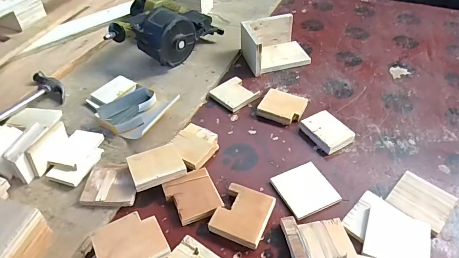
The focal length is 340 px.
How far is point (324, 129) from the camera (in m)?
0.678
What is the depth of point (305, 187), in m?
0.591
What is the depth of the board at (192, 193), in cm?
58.3
